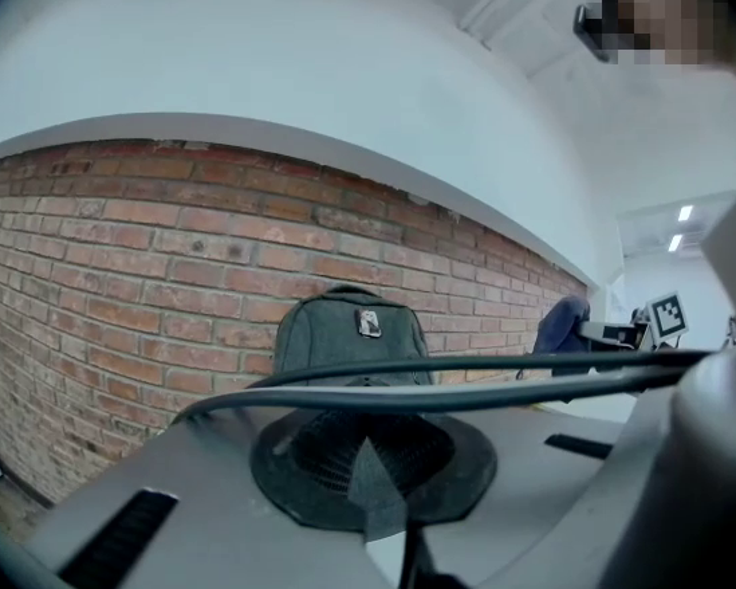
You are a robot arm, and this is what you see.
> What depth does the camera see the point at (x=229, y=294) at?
376 millimetres
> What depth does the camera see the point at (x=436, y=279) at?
586 millimetres
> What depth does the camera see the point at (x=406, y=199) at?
543 millimetres
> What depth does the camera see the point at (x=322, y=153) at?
365 millimetres
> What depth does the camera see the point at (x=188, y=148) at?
311 millimetres
